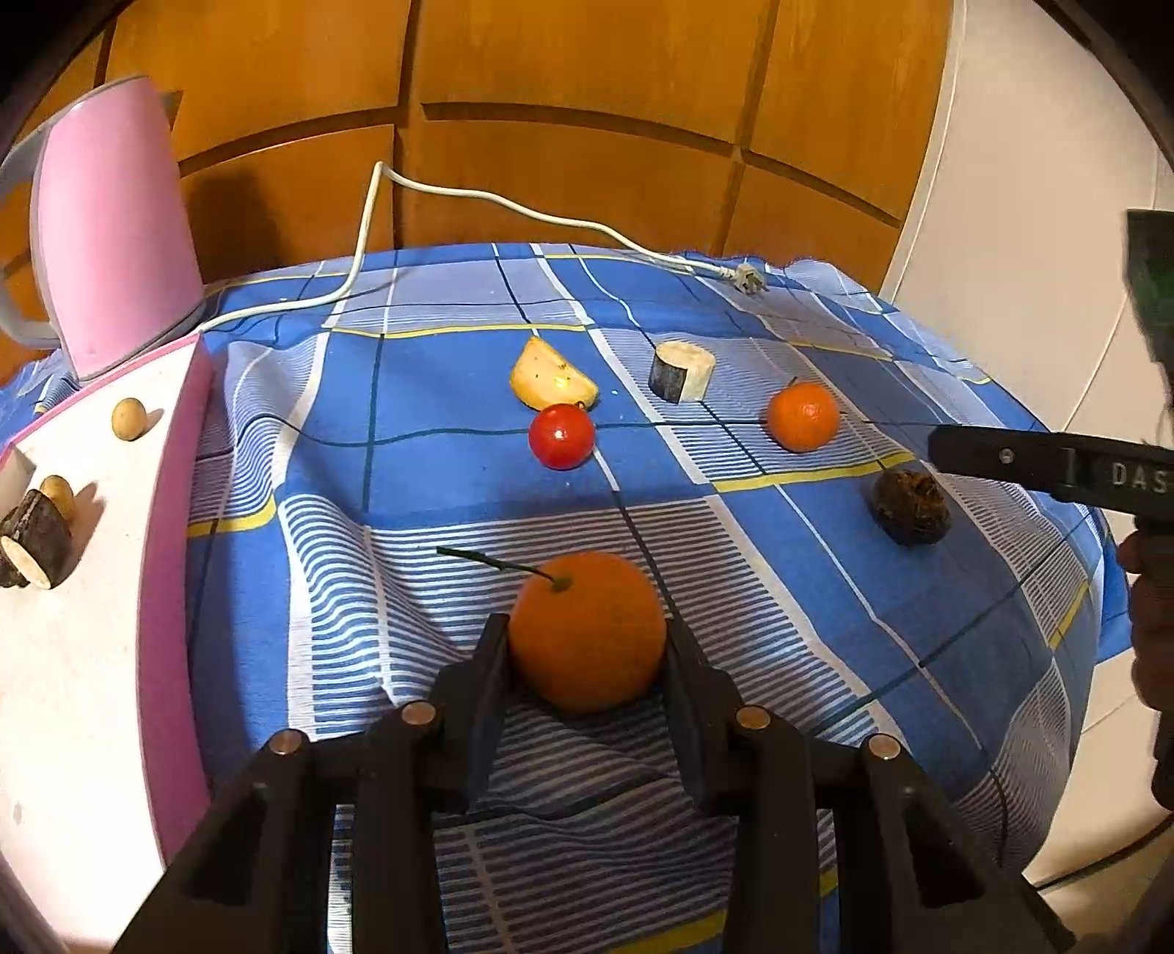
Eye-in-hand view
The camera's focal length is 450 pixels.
Q1. Hey, how would you shift the red tomato at column 560, row 432 so it ends up where the blue checked cloth at column 365, row 428 is? Use the camera's left/right, up/down and forward/back.
(A) 8.5 cm left, 0.6 cm up, 0.9 cm forward
(B) 8.5 cm right, 0.6 cm up, 0.9 cm forward
A1. A

Q2. Is the red tomato at column 560, row 432 too broad to fit between fingers with a 1 cm opening?
(A) Yes
(B) No
A2. A

